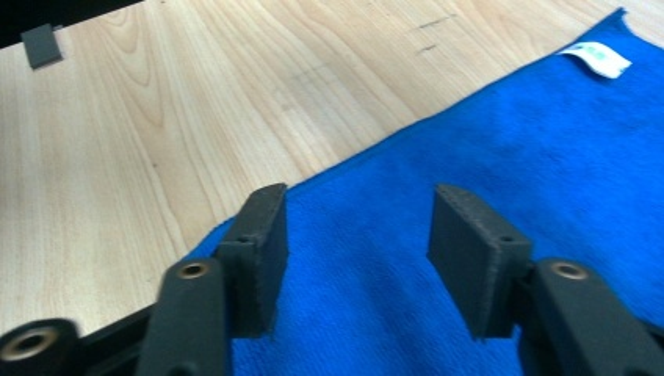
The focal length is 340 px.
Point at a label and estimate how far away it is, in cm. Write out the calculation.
Position in the image: (600, 58)
Edge pixels: (573, 44), (622, 72)
Apparent size = sqrt((622 - 573)^2 + (72 - 44)^2) = 56 px
Real size ≈ 3.1 cm
Depth = focal length * real size / apparent size = 340 * 3.1 / 56 = 18.8 cm
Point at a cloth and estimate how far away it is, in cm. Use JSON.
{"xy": [503, 157], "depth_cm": 17.5}
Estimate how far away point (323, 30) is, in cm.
23.9
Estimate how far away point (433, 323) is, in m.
0.137
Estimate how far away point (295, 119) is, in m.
0.199
